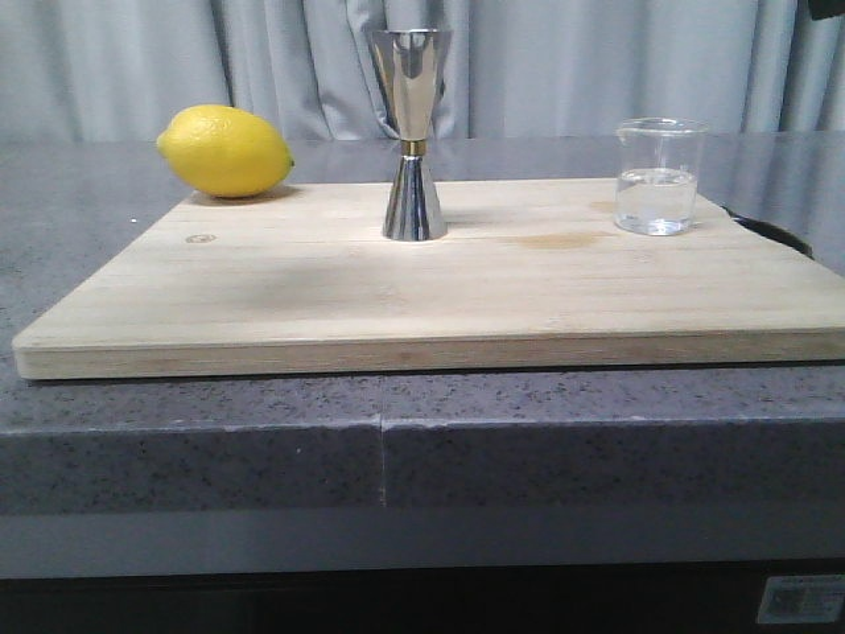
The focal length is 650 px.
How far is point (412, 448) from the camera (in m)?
0.246
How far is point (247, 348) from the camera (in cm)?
26.5
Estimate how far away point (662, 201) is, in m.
0.373
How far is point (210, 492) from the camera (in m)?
0.254
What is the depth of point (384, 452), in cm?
24.8
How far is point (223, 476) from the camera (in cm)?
25.1
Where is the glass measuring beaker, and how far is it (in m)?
(652, 198), 0.373 m
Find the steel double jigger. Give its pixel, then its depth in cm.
(413, 58), 34.8 cm
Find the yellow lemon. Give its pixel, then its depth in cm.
(222, 151), 43.7 cm
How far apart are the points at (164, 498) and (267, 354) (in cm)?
6.8
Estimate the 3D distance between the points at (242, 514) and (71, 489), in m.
0.068
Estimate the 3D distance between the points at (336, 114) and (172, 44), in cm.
20.5
